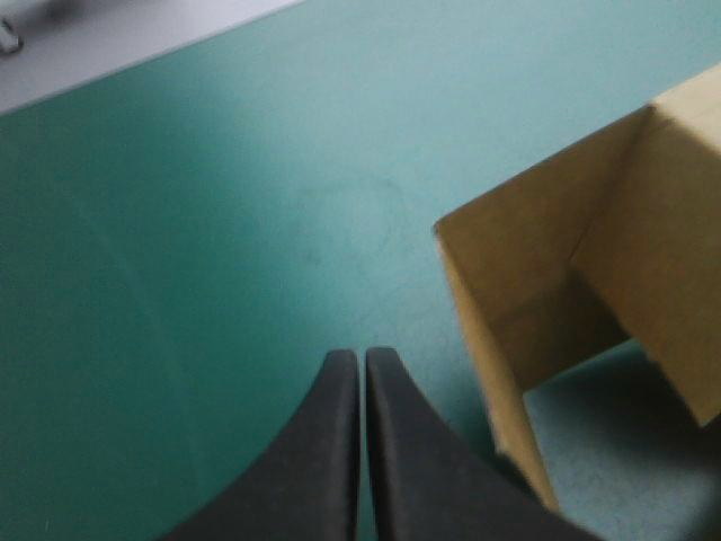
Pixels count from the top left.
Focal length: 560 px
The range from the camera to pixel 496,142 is 45.4 cm.
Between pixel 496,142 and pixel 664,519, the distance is 28.1 cm.
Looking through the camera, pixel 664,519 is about 32.2 cm away.
